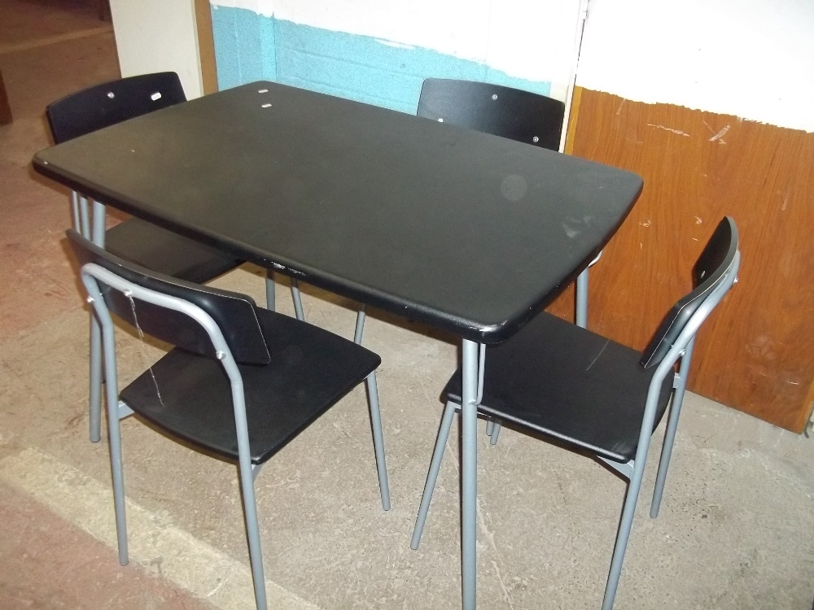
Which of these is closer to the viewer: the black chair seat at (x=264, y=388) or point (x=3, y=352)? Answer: The black chair seat at (x=264, y=388)
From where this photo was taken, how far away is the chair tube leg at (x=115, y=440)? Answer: 1.82 metres
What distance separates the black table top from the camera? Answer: 1.78 metres
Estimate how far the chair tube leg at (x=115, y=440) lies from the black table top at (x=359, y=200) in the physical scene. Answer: 0.57 metres
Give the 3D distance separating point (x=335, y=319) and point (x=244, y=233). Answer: 0.95 metres
